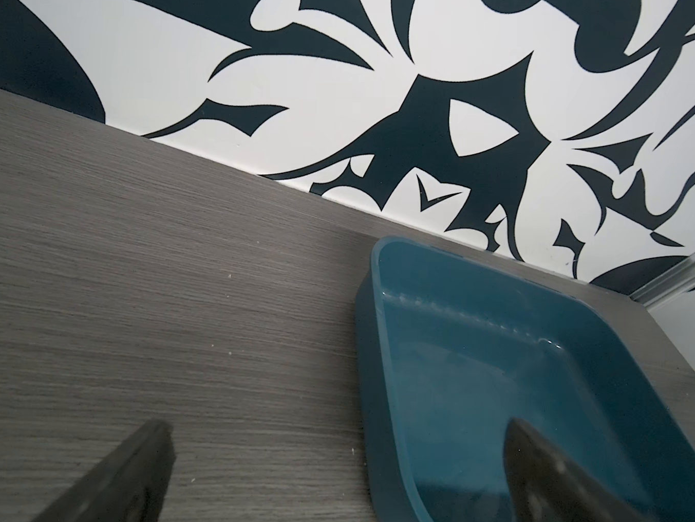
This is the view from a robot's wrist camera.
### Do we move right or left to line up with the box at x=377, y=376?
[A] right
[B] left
A

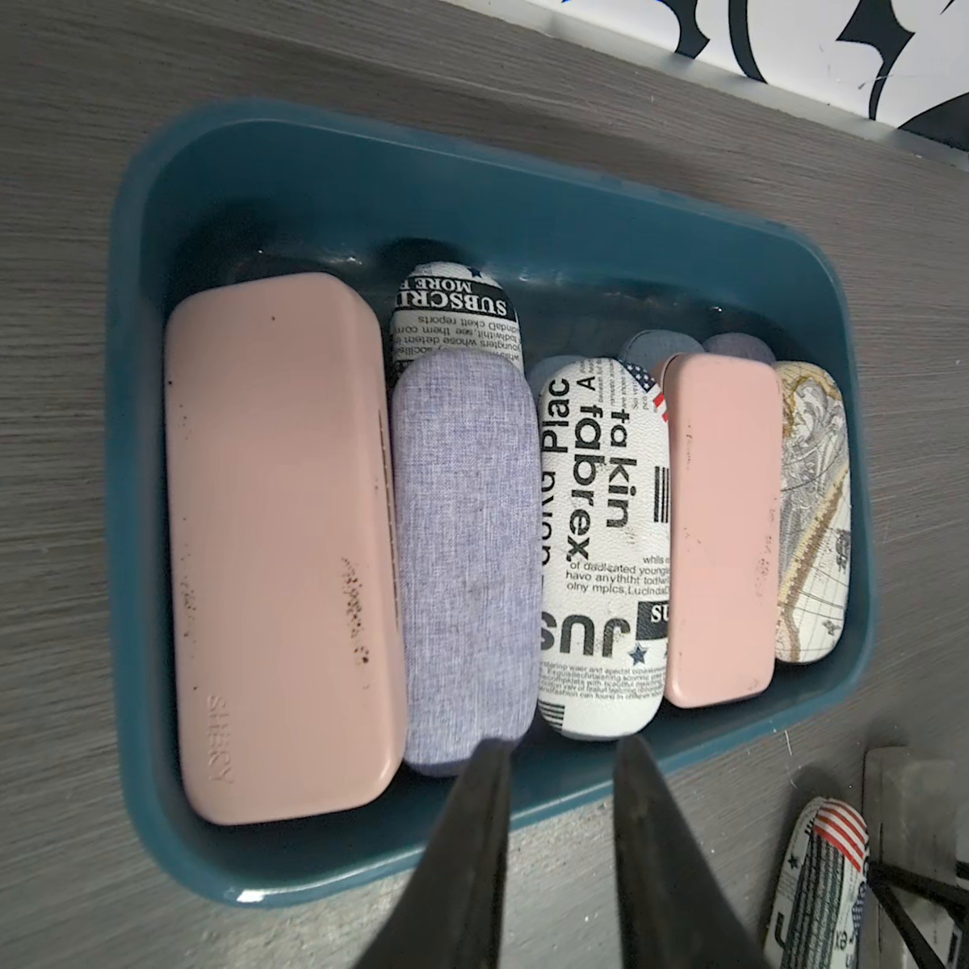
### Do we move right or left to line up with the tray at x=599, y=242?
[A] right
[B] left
A

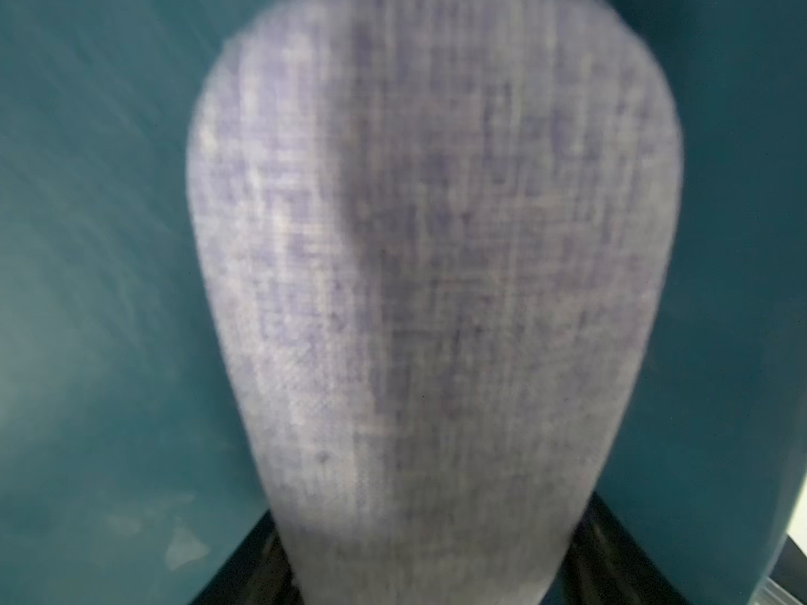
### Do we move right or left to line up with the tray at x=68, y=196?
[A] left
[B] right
A

